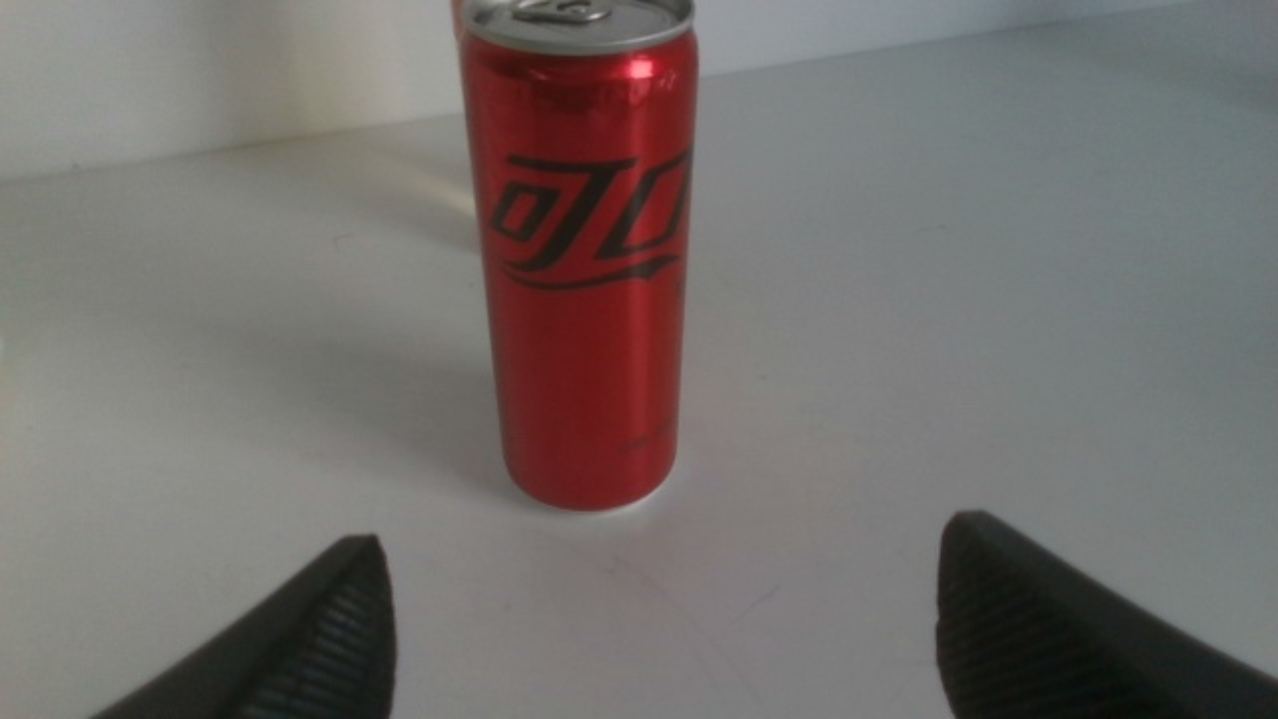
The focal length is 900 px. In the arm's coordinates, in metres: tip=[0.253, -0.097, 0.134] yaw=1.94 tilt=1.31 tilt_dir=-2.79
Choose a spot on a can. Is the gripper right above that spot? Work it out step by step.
Can: pixel (582, 250)
Where the gripper would land: below the picture
Gap right in the picture ≈ -0.016 m
Gap up in the picture ≈ 0.111 m
Picture right, in the arm's axes = (cos(yaw), sin(yaw)) = (cos(1.94), sin(1.94)) = (-0.361, 0.933)
Picture up, in the arm's axes = (-sin(yaw), cos(yaw)) = (-0.933, -0.361)
Move = gap right * picture right + gap up * picture up = -0.016 * (-0.361, 0.933) + 0.111 * (-0.933, -0.361) = (-0.098, -0.055) m
Goal = tip + move = (0.253, -0.097) + (-0.098, -0.055) = (0.155, -0.152) m
Length of the move = sqrt((-0.098)^2 + (-0.055)^2) = 0.112 m
Lined up (within 0.02 m)? 0.112 >= 0.02, so no
